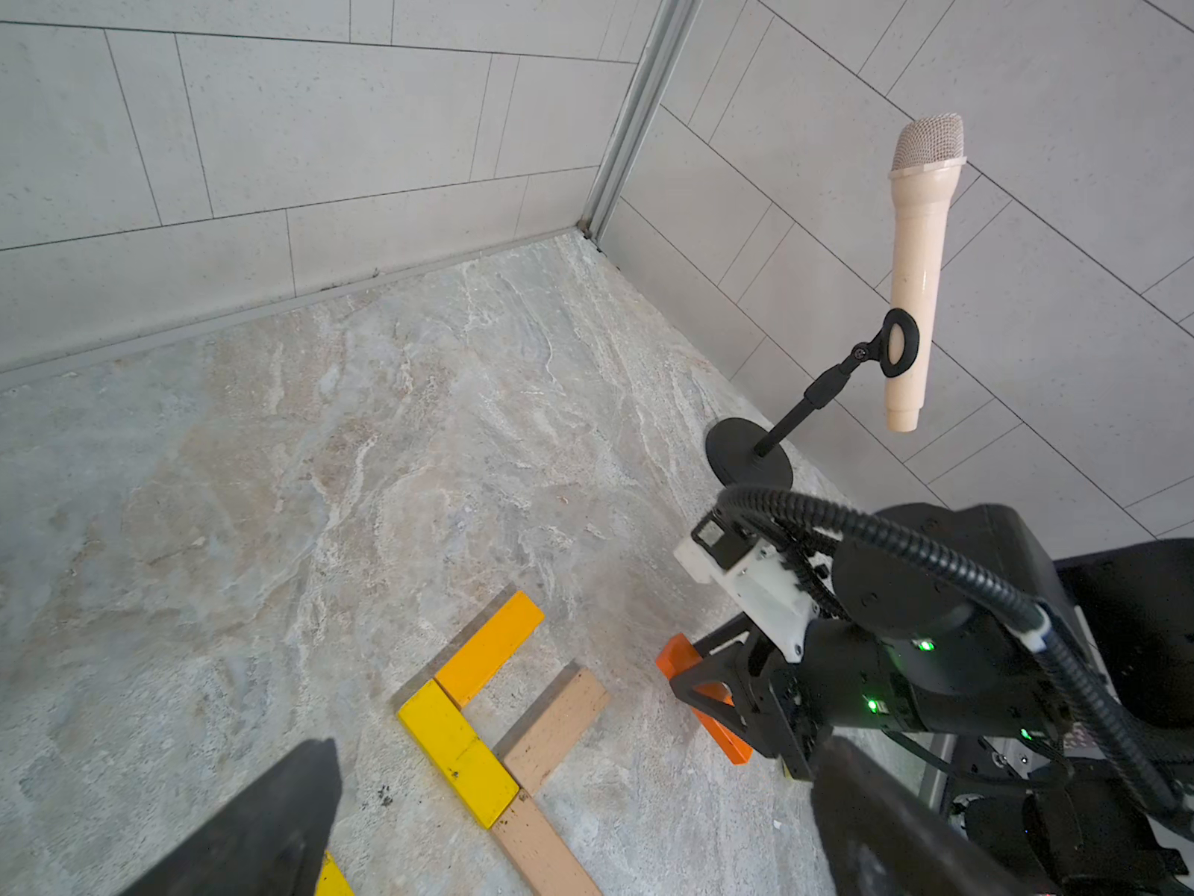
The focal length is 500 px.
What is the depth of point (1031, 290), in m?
0.496
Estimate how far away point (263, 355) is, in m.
0.438
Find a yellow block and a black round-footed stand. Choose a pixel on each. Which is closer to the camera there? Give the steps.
Yellow block: pixel (459, 754), depth ≈ 32.5 cm
Black round-footed stand: pixel (748, 458), depth ≈ 58.3 cm
Compare the depths: 32.5 < 58.3
Answer: yellow block
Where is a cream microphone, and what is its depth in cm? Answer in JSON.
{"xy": [927, 166], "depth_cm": 36.8}
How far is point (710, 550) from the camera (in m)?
0.305
